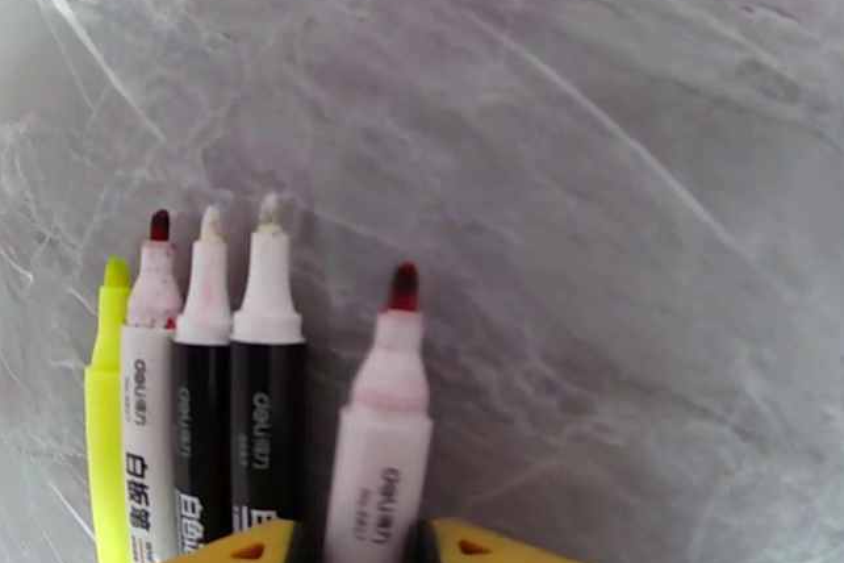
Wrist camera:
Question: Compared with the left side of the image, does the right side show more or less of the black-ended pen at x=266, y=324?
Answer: less

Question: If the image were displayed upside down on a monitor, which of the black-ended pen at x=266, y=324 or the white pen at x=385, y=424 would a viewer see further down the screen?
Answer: the black-ended pen

